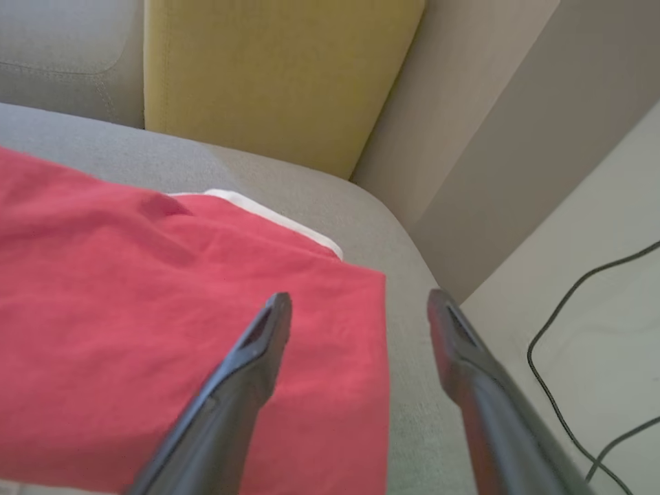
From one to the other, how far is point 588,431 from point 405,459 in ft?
1.429

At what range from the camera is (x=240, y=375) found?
75 mm

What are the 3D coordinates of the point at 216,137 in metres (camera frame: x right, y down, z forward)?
(-0.147, -0.142, 0.465)

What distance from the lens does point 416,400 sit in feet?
0.711

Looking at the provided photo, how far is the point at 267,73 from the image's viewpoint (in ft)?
1.384

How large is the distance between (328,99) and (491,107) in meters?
0.207

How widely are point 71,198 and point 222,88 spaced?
1.084ft

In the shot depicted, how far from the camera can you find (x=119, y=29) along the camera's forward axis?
540mm

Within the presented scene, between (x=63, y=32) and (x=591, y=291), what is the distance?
2.572 ft

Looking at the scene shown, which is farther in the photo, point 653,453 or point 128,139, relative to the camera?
point 653,453

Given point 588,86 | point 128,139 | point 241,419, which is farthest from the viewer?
point 588,86

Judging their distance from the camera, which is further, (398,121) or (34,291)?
(398,121)

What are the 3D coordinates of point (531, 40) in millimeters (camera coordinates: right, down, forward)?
(189, -195, 315)

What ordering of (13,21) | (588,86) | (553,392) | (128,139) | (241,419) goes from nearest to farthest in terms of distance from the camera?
(241,419) → (128,139) → (588,86) → (13,21) → (553,392)

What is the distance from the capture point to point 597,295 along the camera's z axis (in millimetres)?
444

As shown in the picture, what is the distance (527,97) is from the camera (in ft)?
1.154

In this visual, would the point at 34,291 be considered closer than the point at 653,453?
Yes

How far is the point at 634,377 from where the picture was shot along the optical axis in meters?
0.391

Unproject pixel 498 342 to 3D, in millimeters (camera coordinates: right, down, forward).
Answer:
(302, 170, 577)

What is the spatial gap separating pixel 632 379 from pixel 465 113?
15.82 inches

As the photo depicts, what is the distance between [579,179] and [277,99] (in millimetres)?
440

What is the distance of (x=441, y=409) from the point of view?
0.717 ft

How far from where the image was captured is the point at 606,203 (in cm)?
45.0
